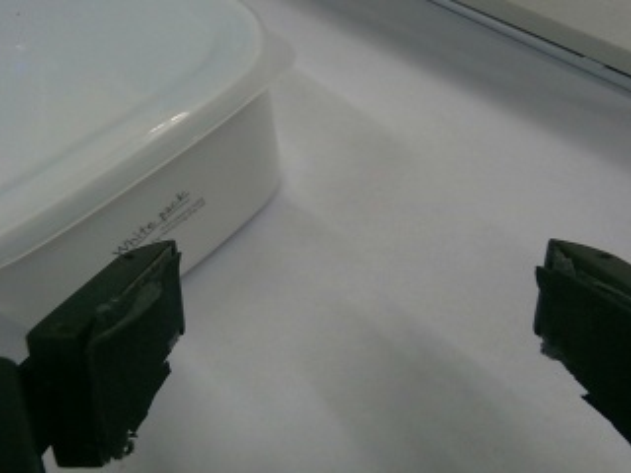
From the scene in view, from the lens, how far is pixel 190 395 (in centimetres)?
13.4

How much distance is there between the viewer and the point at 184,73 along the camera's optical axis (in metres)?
0.11

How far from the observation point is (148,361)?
77mm

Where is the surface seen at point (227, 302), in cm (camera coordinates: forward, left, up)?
(14.8, 3.0, -2.3)

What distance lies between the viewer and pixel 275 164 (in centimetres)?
16.3

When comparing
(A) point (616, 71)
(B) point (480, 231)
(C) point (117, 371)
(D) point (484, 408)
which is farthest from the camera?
(A) point (616, 71)

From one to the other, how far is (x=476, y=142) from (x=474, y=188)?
24 mm

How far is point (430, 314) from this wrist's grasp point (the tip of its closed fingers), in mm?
44

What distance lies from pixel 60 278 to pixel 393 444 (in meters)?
0.10

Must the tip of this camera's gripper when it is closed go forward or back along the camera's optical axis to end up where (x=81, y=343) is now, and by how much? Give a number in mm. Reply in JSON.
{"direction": "back", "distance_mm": 51}

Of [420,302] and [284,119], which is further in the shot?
[284,119]

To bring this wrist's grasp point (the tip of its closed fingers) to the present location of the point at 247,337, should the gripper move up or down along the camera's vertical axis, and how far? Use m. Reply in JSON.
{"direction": "down", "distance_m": 0.027}

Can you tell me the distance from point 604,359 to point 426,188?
103mm

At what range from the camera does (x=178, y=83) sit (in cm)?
11.0

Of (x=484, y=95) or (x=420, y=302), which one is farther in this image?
(x=484, y=95)

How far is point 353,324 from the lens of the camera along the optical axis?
141 millimetres

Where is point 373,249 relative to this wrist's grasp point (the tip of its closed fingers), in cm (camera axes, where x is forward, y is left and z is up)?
(4.3, -1.0, 0.2)

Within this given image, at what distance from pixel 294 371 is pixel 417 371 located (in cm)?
3.8

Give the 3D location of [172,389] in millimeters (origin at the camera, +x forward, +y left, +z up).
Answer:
(135, 45, -48)

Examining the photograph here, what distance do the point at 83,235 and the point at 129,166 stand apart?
0.95 inches

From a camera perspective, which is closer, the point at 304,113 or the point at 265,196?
the point at 265,196

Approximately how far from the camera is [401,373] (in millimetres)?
132

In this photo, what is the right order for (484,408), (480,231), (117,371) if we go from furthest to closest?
(480,231) → (484,408) → (117,371)

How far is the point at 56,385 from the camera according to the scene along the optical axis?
6.2cm

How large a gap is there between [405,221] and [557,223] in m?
0.06

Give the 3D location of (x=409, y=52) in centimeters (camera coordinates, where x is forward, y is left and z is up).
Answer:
(20.8, -4.6, 9.0)

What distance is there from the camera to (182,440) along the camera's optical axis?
127mm
